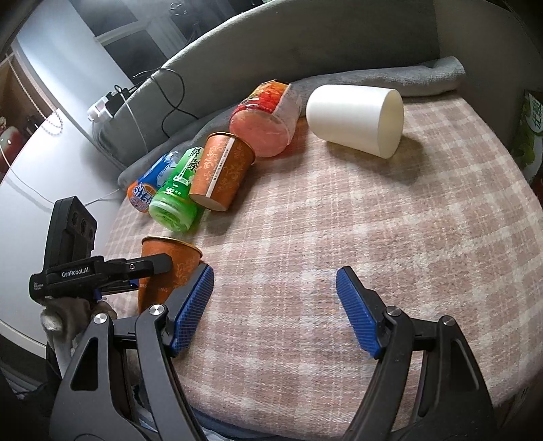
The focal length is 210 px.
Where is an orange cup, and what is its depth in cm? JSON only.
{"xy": [227, 156], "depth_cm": 23.7}
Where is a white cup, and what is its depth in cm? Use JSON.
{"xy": [362, 118], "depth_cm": 16.1}
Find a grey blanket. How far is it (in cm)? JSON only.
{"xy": [406, 77], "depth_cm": 20.1}
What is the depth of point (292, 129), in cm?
24.6
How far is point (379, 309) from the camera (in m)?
0.07
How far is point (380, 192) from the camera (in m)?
0.18
